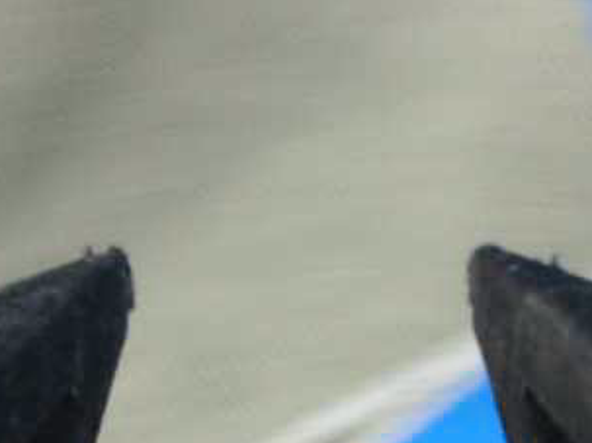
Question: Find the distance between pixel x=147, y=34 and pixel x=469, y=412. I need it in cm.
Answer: 11.6 cm

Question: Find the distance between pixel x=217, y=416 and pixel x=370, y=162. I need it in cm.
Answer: 6.8 cm

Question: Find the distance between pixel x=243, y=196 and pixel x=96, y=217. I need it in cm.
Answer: 3.3 cm

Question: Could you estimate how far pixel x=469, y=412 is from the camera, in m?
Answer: 0.300 m

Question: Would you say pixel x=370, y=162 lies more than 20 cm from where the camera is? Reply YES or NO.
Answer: YES

